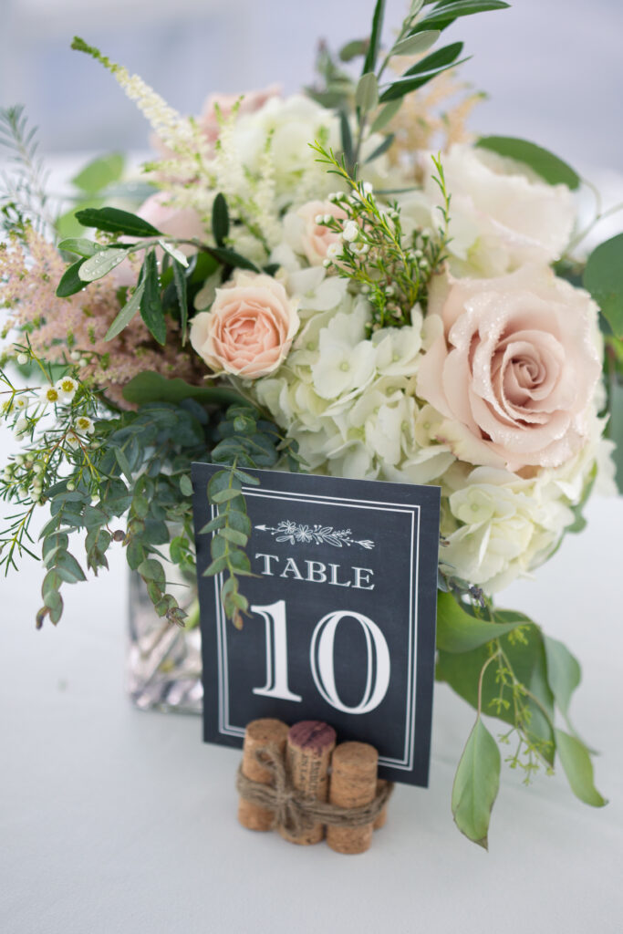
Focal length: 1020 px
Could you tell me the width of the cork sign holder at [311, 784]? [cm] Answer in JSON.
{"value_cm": 6.6}
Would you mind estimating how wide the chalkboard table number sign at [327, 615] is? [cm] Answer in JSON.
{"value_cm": 9.8}
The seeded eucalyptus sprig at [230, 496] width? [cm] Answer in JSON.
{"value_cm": 3.6}
